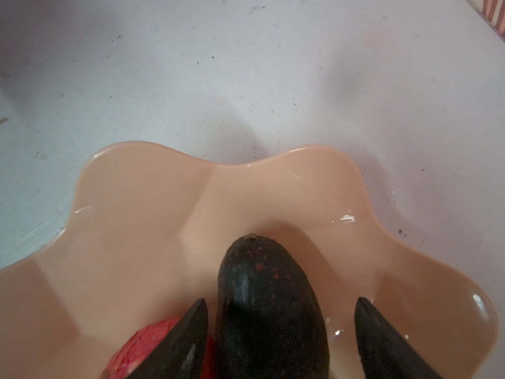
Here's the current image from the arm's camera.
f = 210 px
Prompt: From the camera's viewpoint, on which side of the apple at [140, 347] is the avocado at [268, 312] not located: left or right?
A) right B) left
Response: B)

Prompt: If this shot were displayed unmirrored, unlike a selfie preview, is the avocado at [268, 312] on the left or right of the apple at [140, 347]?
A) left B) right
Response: B)

